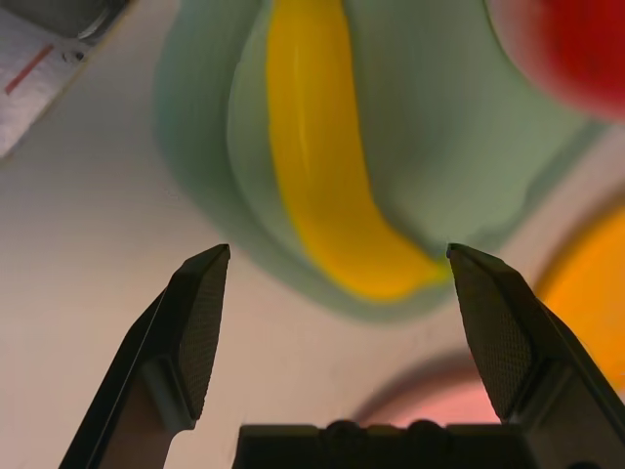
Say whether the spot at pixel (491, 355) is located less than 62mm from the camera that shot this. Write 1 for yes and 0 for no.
0

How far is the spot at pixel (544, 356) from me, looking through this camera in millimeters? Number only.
76

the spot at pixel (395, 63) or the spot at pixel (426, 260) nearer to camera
spot at pixel (395, 63)

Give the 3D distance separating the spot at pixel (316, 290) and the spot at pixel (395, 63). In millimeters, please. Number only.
119

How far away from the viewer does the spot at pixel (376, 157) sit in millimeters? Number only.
186

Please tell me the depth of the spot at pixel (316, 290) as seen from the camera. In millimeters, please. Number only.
209

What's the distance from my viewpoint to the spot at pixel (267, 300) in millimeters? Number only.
202

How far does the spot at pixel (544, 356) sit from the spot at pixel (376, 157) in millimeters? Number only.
127

